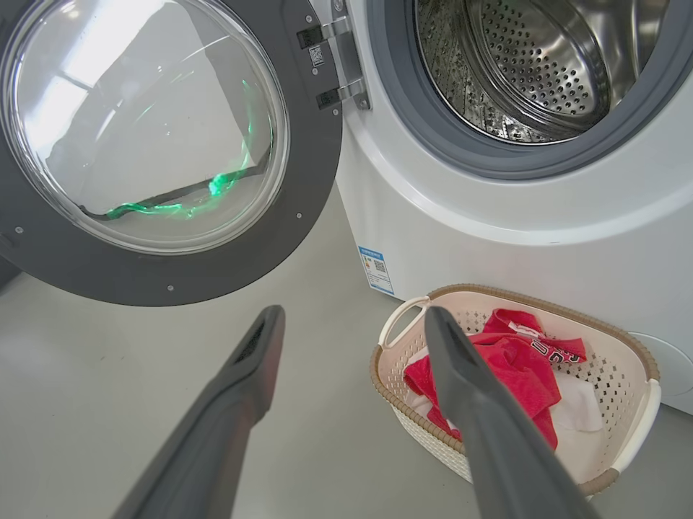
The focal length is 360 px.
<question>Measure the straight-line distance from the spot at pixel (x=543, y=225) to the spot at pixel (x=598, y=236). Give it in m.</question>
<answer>approximately 0.065 m</answer>
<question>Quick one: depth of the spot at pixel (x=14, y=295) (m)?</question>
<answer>approximately 1.358 m</answer>
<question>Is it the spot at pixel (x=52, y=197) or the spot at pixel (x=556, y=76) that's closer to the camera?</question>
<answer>the spot at pixel (x=52, y=197)</answer>
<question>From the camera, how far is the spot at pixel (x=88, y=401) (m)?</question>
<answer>approximately 0.769 m</answer>
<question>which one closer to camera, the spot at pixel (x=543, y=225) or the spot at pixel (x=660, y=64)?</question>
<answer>the spot at pixel (x=660, y=64)</answer>
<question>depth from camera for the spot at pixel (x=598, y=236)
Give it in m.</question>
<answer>approximately 0.380 m</answer>
